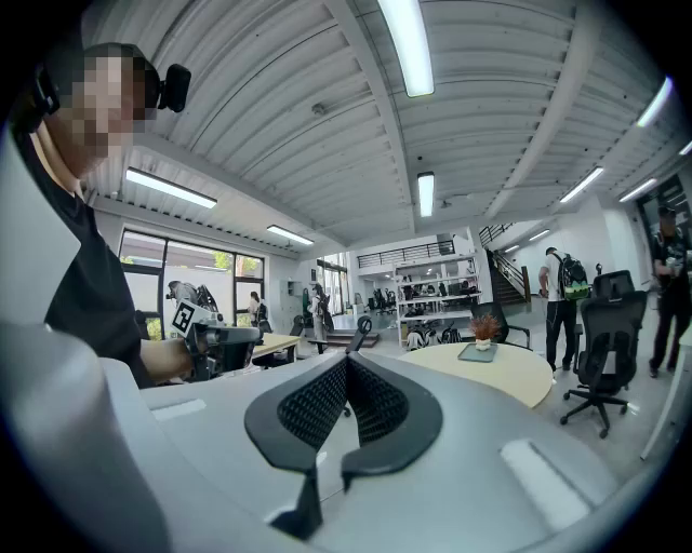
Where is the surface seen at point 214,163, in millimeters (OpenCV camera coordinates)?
(-1596, -1332, 1415)

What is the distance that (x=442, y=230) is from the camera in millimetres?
3727

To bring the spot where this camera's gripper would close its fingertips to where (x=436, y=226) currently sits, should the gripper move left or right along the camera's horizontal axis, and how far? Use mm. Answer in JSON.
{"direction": "right", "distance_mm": 2288}

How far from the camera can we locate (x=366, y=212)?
10.433 feet

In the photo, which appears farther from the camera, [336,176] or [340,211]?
[340,211]

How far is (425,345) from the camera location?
114.73 inches

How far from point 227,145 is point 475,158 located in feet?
10.059

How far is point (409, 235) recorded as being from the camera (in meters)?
4.092

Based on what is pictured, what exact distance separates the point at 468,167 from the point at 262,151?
278.3cm

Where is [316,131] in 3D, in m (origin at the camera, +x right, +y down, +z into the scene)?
(-0.314, -1.451, 1.329)

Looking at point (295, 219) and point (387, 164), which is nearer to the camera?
point (387, 164)

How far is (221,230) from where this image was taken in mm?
3162

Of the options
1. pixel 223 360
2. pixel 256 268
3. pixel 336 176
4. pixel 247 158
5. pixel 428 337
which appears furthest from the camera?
pixel 256 268

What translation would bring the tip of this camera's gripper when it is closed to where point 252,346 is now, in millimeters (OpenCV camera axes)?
(-179, 88, 172)

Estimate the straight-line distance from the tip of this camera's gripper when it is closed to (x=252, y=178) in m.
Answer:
2.558

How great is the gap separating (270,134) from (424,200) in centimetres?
210.7

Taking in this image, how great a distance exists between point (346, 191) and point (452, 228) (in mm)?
2899

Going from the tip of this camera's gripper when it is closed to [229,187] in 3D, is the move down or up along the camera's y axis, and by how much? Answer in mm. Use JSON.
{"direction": "up", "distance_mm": 1176}

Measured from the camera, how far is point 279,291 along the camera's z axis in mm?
4170

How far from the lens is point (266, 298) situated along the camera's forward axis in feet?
14.416

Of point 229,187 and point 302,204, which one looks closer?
point 229,187

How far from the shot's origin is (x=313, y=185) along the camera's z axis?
2.215m

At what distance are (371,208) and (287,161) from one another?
71.55 inches

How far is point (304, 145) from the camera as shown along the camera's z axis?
1489 mm

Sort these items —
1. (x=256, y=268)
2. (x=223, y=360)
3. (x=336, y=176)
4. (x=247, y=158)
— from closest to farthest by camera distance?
(x=223, y=360)
(x=247, y=158)
(x=336, y=176)
(x=256, y=268)

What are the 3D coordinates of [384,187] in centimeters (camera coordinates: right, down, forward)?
(59.1, -138.5, 239.4)

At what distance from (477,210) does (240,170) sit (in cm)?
461.3
